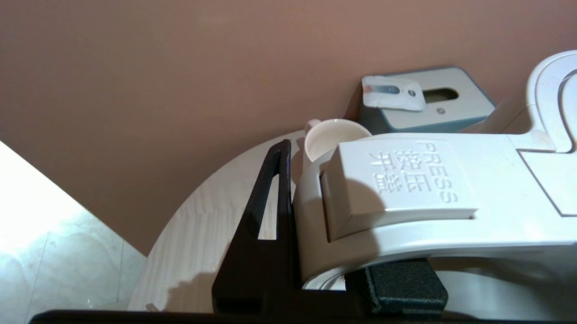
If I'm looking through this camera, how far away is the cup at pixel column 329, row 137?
Roughly 44.8 cm.
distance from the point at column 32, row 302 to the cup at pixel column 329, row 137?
Roughly 133.0 cm.
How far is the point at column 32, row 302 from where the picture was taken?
Maybe 108.8 cm.
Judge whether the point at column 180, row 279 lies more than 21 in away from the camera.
No
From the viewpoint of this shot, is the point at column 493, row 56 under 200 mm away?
No
